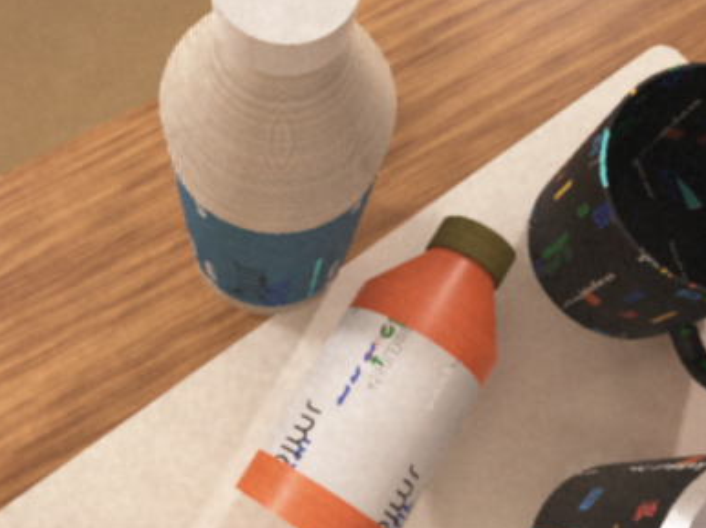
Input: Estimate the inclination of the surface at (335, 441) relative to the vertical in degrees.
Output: 74 degrees
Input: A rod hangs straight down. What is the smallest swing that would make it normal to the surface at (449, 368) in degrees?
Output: 26 degrees
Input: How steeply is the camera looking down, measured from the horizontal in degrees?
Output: 73 degrees
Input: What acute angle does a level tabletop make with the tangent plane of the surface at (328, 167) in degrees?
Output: 64 degrees
